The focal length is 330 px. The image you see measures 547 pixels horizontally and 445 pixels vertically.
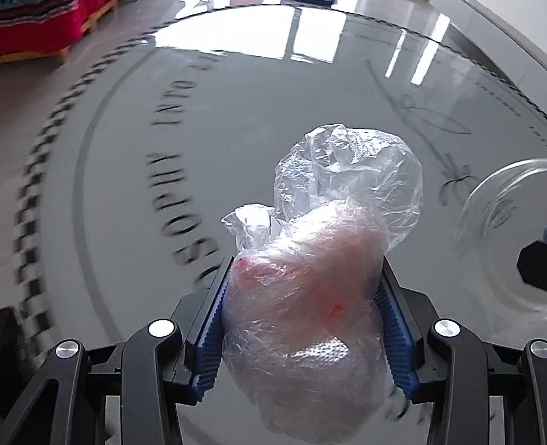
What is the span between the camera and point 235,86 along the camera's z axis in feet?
1.026

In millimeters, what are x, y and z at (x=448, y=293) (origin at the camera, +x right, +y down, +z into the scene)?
(121, 53, 203)

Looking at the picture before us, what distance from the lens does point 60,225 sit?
0.192 m

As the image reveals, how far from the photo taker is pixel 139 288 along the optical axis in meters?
0.179

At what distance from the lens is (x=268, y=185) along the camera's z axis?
0.240 meters

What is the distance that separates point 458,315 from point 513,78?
1.705 meters

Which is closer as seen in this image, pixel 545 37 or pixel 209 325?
pixel 209 325

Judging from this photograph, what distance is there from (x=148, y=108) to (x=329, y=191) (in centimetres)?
22.9

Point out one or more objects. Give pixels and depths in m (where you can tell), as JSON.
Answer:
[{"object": "jar", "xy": [532, 225]}, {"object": "round grey table", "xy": [143, 150], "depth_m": 0.243}, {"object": "crumpled clear plastic bag", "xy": [325, 257]}]

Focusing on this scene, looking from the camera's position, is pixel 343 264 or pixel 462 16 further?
pixel 462 16

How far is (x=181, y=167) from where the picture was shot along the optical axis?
238 mm

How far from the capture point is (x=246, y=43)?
1.247ft

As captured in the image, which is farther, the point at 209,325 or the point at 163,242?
the point at 163,242

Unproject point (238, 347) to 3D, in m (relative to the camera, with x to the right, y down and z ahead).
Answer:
(-0.011, 0.037, 0.092)

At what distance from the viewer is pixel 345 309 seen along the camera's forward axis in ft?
0.312

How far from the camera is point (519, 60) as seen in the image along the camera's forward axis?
3.770 ft

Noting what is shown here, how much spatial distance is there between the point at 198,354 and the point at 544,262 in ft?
0.312

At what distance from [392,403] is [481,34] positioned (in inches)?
82.79
